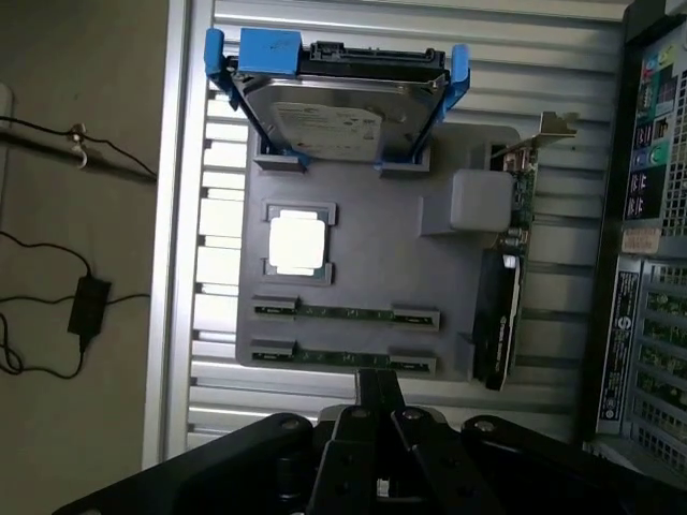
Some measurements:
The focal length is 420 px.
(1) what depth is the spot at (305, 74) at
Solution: ~18.8 centimeters.
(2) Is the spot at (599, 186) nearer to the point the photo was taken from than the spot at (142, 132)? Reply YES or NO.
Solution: YES.
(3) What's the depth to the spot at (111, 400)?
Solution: ~121.7 centimeters.
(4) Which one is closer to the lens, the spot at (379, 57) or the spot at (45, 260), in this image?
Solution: The spot at (379, 57).
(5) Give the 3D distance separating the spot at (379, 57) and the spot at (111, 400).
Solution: ~133.5 centimeters.
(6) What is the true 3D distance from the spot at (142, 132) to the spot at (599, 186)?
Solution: ~119.0 centimeters.
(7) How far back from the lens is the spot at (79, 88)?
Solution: ~119.3 centimeters.
